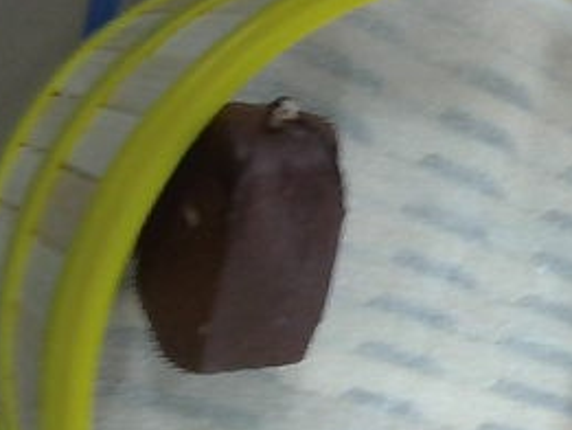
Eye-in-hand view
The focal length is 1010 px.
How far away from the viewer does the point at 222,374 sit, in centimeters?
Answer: 26.6 cm
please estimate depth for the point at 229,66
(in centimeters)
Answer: 22.9 cm
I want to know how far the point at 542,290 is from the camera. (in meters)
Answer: 0.309 m
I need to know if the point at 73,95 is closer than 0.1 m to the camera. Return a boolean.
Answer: false
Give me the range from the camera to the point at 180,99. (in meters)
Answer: 0.228 m
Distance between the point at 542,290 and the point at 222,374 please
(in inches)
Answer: 4.2 in
